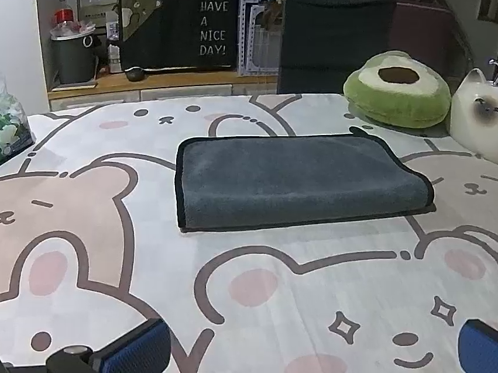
Query: The green avocado cushion — how wide is it in reality?
a. 6.7 inches
b. 26.5 inches
c. 13.3 inches
d. 3.4 inches
Result: a
Query: Any idea how far the dark grey towel at (295, 180) is from the dark chair at (333, 40)?
a. 37.6 inches
b. 57.0 inches
c. 86.2 inches
d. 130.4 inches
Result: a
Query: Who's closer to the camera, the dark chair or the green avocado cushion?
a. the dark chair
b. the green avocado cushion
Result: b
Query: What's the 3D distance the green avocado cushion at (397, 90) to the bear-print table cover at (257, 297)?
a. 37.8 inches
b. 10.9 inches
c. 16.5 inches
d. 25.0 inches
Result: c
